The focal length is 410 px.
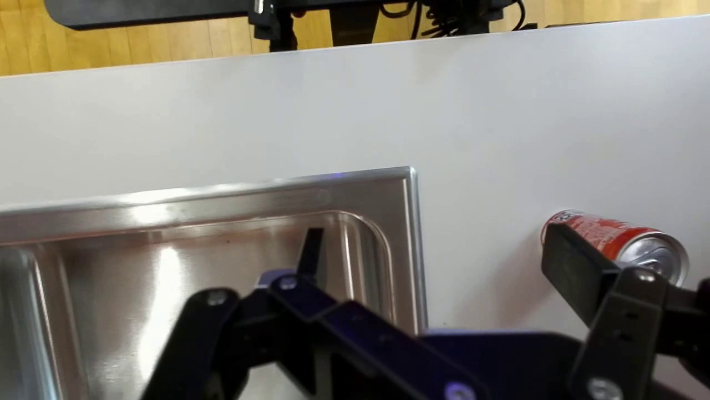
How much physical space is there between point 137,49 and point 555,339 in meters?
1.40

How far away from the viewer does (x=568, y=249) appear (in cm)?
14.2

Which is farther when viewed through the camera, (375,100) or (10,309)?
(10,309)

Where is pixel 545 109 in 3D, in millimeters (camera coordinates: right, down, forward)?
(170, -84, 369)

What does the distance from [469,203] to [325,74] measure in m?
0.17

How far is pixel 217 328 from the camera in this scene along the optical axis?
97 mm

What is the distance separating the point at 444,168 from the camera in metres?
0.37

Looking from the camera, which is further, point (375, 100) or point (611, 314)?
point (375, 100)

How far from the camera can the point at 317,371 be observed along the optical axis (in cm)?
9.9

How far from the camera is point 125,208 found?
36.2cm

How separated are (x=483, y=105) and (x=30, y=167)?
40.9 cm

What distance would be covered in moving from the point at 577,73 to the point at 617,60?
38mm

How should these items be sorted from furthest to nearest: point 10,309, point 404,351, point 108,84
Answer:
point 10,309
point 108,84
point 404,351

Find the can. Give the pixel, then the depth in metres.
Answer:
(604, 230), 0.304 metres

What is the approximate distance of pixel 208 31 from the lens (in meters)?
1.21

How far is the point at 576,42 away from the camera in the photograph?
1.195ft

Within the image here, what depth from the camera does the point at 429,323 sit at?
1.275 ft

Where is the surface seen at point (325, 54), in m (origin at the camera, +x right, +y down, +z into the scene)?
(-0.028, -0.130, 0.360)
